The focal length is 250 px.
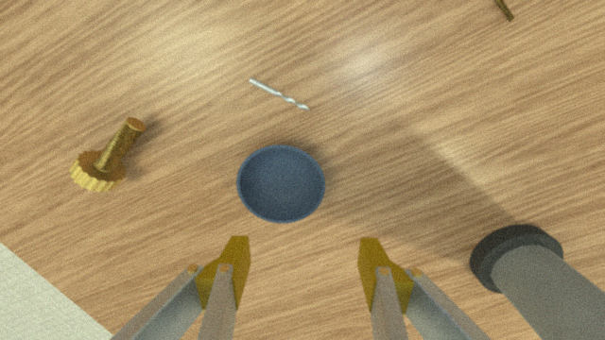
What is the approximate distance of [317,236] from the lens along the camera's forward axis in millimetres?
282

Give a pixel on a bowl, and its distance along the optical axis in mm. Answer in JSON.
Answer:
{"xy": [281, 184], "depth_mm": 250}

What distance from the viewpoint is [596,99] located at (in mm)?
219

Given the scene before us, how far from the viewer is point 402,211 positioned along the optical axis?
0.268 meters

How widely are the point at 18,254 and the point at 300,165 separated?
35.8cm

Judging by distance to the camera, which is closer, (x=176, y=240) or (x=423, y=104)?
(x=423, y=104)

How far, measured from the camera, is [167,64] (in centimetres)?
20.8

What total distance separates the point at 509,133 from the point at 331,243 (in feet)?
0.684

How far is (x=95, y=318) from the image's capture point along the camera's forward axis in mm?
342

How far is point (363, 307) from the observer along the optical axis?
13.03 inches

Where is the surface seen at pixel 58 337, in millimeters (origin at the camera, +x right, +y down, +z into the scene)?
(-1810, 1243, 1825)

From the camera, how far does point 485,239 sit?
0.280 metres

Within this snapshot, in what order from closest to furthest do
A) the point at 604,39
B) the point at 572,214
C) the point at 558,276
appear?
the point at 604,39 < the point at 558,276 < the point at 572,214

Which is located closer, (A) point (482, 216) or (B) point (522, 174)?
(B) point (522, 174)

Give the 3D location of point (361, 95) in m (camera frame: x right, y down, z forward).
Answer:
(0.052, -0.066, 0.218)

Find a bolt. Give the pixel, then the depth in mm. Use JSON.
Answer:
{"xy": [104, 165], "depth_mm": 220}

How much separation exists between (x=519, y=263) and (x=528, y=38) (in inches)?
8.32

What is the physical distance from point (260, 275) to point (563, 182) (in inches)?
13.64

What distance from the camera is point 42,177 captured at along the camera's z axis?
25.2 centimetres
